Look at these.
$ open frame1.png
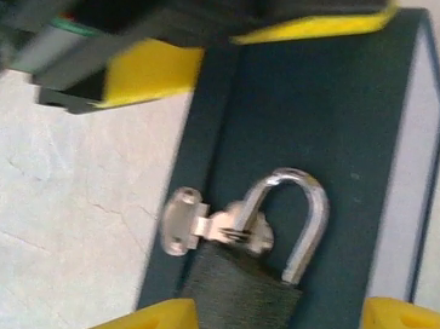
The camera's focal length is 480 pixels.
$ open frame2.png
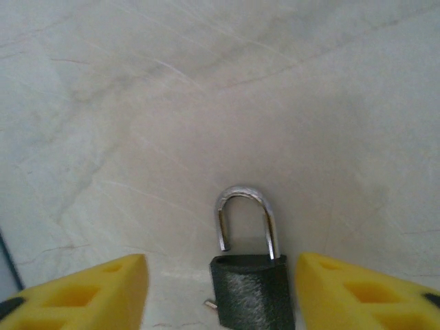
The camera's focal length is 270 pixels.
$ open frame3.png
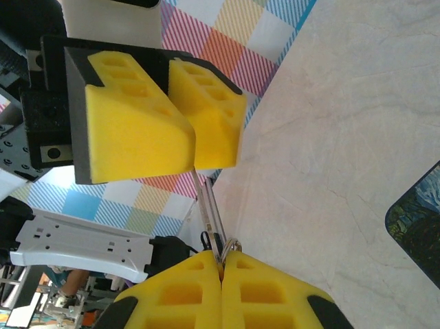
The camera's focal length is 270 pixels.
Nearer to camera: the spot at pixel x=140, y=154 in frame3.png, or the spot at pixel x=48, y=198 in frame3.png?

the spot at pixel x=140, y=154 in frame3.png

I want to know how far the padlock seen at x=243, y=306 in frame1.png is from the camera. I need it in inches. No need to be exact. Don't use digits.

five inches

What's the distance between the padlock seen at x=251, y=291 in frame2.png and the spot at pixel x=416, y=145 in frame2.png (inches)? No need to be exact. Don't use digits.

three inches

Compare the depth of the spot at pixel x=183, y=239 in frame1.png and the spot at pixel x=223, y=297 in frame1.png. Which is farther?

the spot at pixel x=183, y=239 in frame1.png

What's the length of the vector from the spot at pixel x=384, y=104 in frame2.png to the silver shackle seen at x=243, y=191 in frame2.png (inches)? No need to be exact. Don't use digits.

two inches

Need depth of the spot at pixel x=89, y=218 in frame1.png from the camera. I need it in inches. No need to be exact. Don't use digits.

fourteen inches

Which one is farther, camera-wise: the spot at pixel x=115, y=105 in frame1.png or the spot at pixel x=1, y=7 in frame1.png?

the spot at pixel x=115, y=105 in frame1.png

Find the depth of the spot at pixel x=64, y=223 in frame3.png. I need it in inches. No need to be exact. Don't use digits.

seventeen inches

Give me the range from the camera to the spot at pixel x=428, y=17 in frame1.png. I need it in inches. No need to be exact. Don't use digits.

six inches

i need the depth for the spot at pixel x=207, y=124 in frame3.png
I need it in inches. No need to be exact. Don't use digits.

four inches

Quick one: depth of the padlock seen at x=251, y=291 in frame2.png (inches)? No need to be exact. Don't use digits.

four inches

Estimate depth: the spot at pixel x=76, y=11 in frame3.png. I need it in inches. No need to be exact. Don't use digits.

five inches

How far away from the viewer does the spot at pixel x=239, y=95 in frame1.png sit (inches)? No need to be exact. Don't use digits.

six inches

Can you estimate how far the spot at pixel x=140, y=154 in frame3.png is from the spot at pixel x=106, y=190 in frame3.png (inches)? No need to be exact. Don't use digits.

twenty-eight inches

